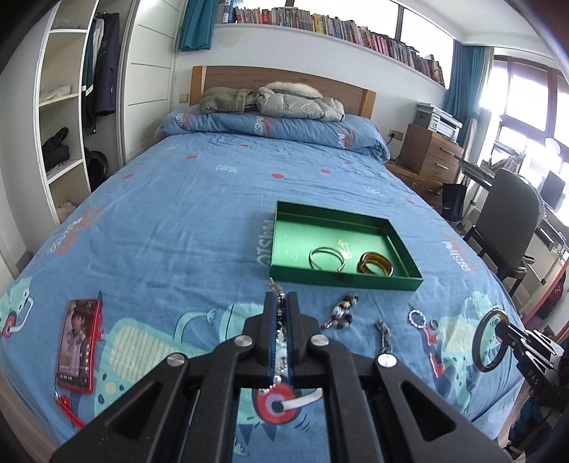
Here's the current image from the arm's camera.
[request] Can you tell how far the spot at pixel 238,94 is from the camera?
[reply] Somewhere near 45.5 inches.
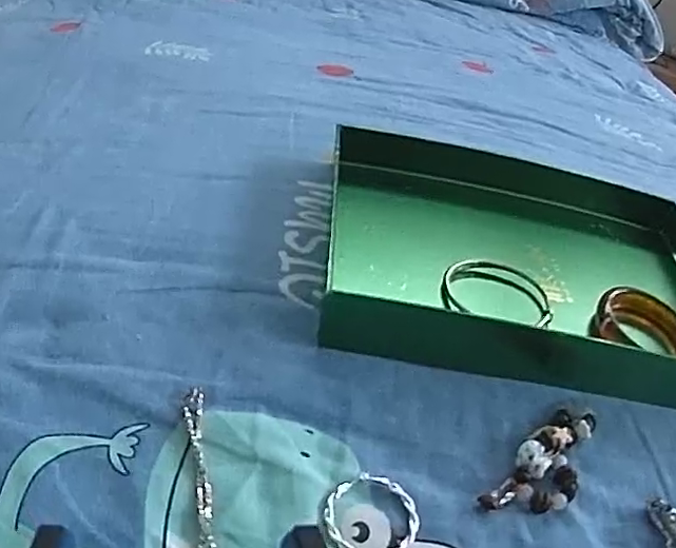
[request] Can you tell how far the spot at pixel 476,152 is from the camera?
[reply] Somewhere near 19.6 inches.
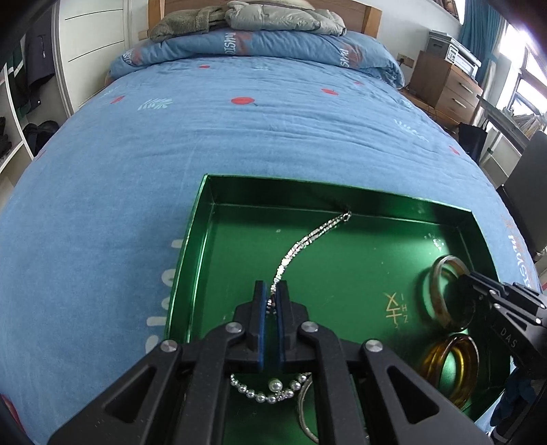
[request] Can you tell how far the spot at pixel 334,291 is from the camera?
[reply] Somewhere near 5.5 inches.
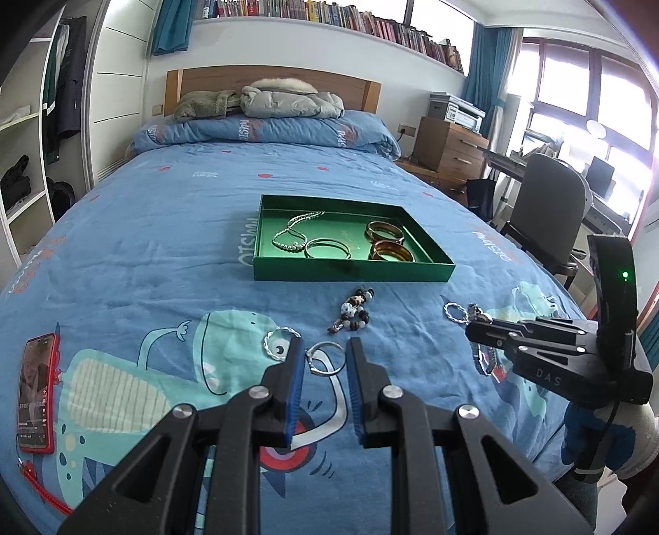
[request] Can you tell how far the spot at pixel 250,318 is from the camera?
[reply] Somewhere near 10.4 inches.
